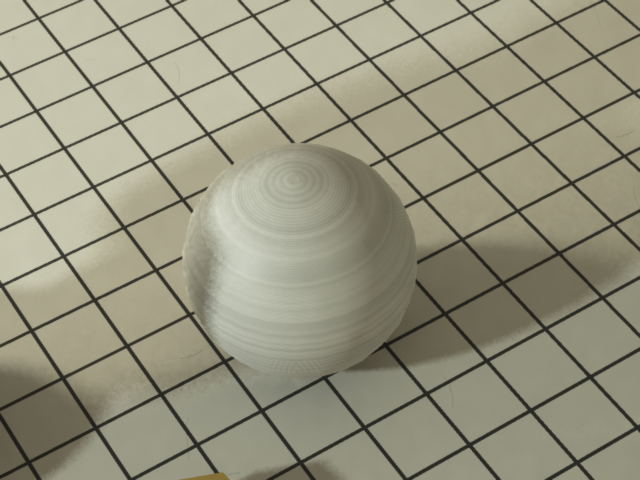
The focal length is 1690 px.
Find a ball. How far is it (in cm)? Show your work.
Pixel: (299, 260)
Edges: (217, 178), (382, 343)
Span in pixels = √((382 - 217)² + (343 - 178)²) = 233 px
Physical span ≈ 6.5 cm
Depth = focal length · physical span / span in pixels = 1690 · 6.5 / 233 = 47.1 cm
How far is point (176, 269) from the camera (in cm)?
52.5
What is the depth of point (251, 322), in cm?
45.5
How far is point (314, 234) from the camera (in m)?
0.448
